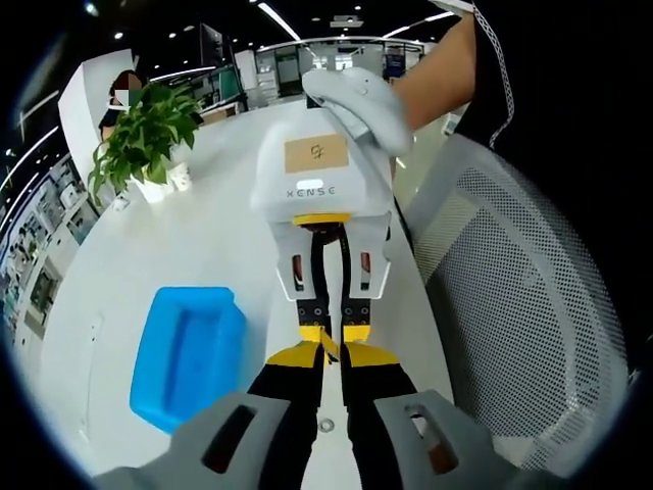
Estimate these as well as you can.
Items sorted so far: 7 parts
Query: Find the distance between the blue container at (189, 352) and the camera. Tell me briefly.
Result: Somewhere near 0.198 metres.
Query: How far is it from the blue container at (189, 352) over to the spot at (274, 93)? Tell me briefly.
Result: My estimate is 6.372 metres.
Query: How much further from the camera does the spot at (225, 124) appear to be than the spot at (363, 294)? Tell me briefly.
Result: Roughly 0.973 metres farther from the camera.
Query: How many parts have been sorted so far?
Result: So far, 7 parts have been sorted.
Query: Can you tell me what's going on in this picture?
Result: A hand-held gripper labelled XENSE is held over a white table, facing another set of black and yellow fingers, with a blue container, a leafy plant and a mesh-backed chair nearby.
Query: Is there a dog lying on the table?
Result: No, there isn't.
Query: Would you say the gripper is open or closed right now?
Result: Nearly closed
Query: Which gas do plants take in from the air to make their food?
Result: Carbon dioxide
